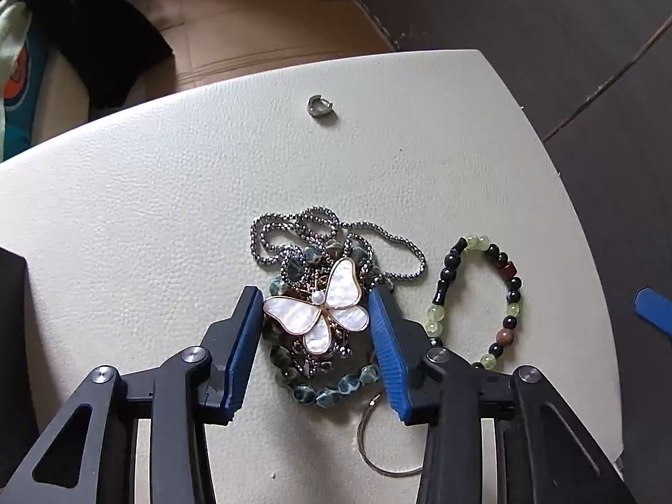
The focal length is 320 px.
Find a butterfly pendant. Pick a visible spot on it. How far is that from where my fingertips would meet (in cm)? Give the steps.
Where the fingertips would meet: pixel (313, 295), depth ≈ 13.1 cm
Butterfly pendant: pixel (301, 318), depth ≈ 11.8 cm
Forward = object depth - fingertip depth = 11.8 - 13.1 = -1.3 cm
Right of the fingertips ≈ -0.5 cm
Down from the fingertips ≈ 0.6 cm
Straight-line distance = √(forward² + right² + down²) = √((-1.3)² + (-0.5)² + 0.6²) = 1.5 cm
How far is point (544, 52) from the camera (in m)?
0.39
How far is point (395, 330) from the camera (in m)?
0.09
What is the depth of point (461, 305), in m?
0.14
